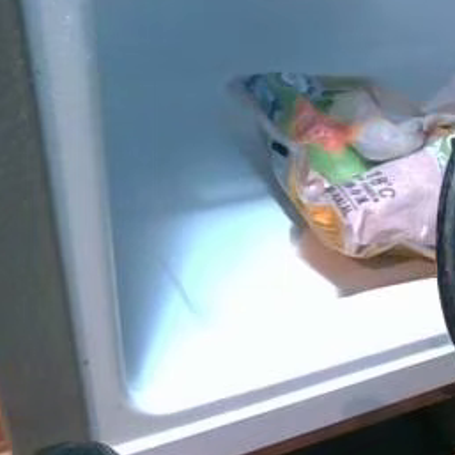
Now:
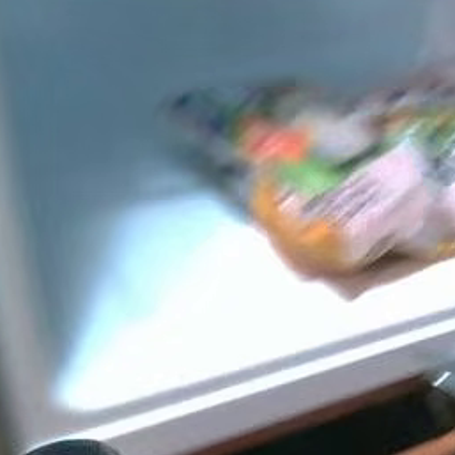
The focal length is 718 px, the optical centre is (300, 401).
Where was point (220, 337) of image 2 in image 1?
[275, 345]
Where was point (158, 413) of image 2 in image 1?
[218, 418]
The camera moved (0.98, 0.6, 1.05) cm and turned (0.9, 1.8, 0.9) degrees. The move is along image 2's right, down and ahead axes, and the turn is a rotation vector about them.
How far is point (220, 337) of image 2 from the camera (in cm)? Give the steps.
In image 1: (275, 345)
Lens distortion: small
With the camera's turn undone = (275, 345) rotated by (-0.9, -1.8, -0.9) degrees = (252, 357)
Shift in x = 252 − 220 = 32 px
Pixels from centre = 252 − 300 = -48 px
Depth = (focal length × move right − pixels from centre × move ahead) / shift = (718 × 0.98 − (-48) × 1.05) / 32 = (703.64 − (-50.4)) / 32 = 754.04 / 32 = 23.6 cm
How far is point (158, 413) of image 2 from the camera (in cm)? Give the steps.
In image 1: (218, 418)
Lens distortion: small
With the camera's turn undone = (218, 418) rotated by (-0.9, -1.8, -0.9) degrees = (195, 431)
Shift in x = 195 − 158 = 37 px
Pixels from centre = 195 − 300 = -105 px
Depth = (focal length × move right − pixels from centre × move ahead) / shift = (718 × 0.98 − (-105) × 1.05) / 37 = (703.64 − (-110.25)) / 37 = 813.89 / 37 = 22.0 cm
